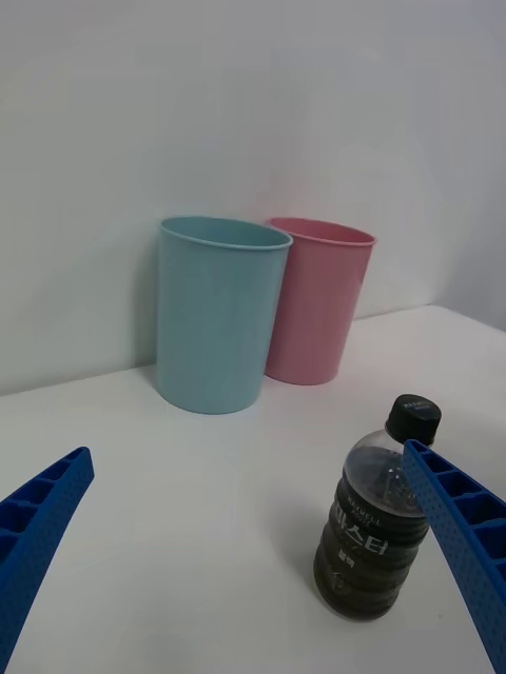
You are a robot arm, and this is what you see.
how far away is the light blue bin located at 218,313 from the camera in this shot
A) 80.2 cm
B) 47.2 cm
B

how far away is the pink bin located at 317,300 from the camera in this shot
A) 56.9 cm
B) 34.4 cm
A

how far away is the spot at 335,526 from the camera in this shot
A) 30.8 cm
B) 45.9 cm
A

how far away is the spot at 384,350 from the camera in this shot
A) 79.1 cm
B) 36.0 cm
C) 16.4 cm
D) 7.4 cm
A

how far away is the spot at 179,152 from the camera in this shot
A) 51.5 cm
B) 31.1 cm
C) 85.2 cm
A

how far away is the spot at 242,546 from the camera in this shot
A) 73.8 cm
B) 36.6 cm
B

